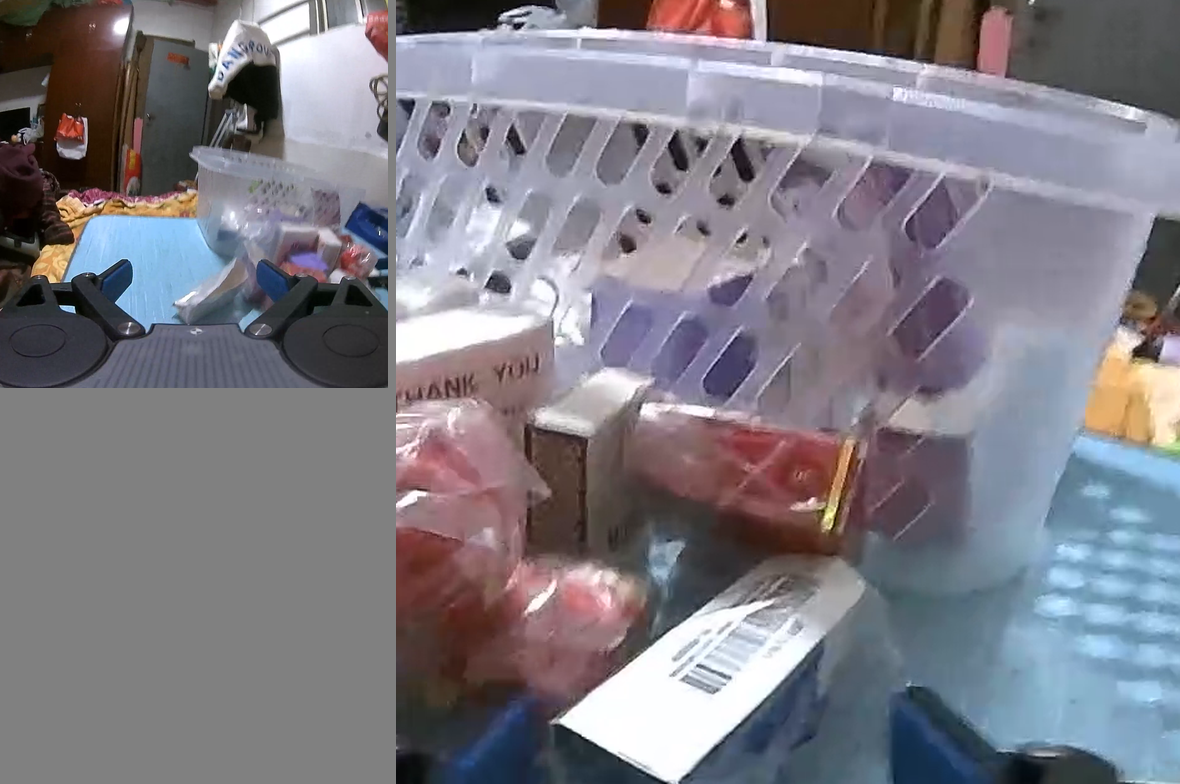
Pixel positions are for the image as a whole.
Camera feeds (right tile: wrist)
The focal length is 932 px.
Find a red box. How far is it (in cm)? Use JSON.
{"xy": [751, 465], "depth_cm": 19.2}
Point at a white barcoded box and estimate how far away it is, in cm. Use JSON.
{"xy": [714, 685], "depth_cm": 15.7}
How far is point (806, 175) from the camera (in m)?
0.203
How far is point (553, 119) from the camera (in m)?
0.224
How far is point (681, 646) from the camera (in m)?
0.165
